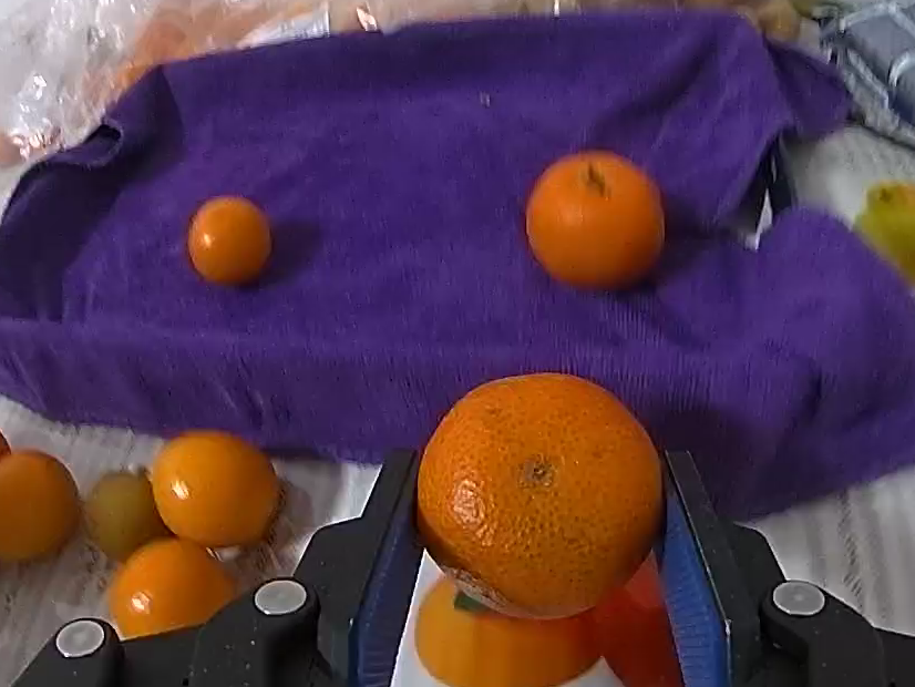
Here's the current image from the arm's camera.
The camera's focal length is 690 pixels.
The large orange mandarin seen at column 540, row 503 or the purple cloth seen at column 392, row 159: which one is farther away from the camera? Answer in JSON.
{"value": "purple cloth"}
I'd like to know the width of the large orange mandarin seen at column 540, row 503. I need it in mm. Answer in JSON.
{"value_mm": 39}
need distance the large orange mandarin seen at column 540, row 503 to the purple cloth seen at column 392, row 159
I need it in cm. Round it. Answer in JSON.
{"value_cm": 22}
